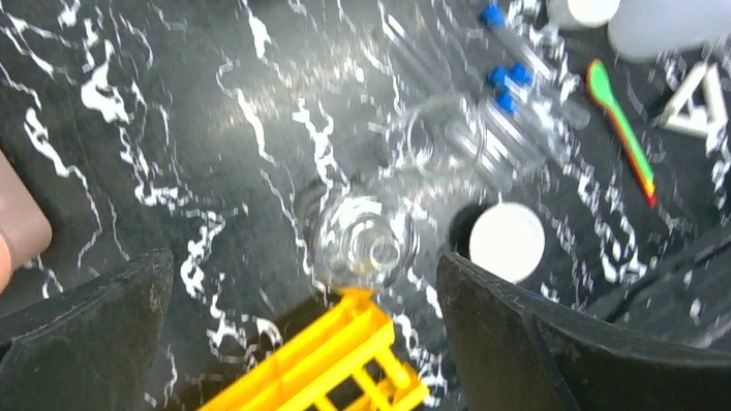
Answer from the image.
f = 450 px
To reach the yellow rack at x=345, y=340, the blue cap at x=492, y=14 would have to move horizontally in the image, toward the left.
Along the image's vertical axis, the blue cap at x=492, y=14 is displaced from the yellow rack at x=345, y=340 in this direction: up.
